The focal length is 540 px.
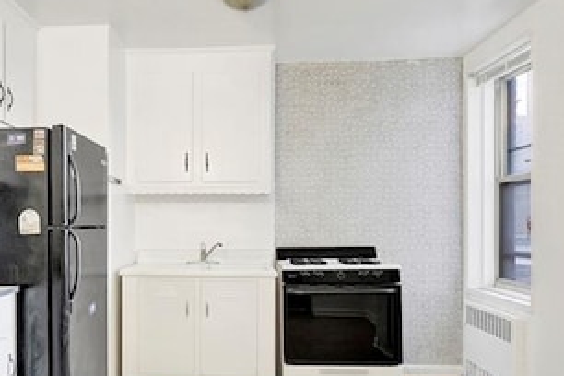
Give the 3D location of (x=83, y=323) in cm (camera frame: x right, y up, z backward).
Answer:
(-105, -72, -271)

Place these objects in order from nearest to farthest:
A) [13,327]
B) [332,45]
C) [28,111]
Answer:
[13,327] < [28,111] < [332,45]

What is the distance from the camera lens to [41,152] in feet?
7.90

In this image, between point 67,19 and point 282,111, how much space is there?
1.75 m

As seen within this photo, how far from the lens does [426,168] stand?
4372 millimetres

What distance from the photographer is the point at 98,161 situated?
3023 millimetres

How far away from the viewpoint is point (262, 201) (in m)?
4.25

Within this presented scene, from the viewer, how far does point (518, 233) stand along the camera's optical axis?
3.96 m

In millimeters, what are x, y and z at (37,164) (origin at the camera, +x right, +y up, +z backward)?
(-1134, 107, -2402)

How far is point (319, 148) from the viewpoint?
4348 millimetres

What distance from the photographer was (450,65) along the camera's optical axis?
445 centimetres

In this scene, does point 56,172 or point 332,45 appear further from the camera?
point 332,45

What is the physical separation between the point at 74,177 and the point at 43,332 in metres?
0.76

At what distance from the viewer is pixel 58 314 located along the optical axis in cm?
241

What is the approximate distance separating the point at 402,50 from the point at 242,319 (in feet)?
7.47

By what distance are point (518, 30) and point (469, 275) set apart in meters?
1.72

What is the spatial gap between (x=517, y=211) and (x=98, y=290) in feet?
9.38

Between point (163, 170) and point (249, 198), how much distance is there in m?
0.71

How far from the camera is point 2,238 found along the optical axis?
2.35 metres

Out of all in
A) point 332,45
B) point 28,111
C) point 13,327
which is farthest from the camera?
point 332,45

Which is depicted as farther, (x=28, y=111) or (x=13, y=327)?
(x=28, y=111)

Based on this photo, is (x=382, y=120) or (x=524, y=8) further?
(x=382, y=120)

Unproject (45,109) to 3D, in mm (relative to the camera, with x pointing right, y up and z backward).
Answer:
(-1536, 505, -3382)
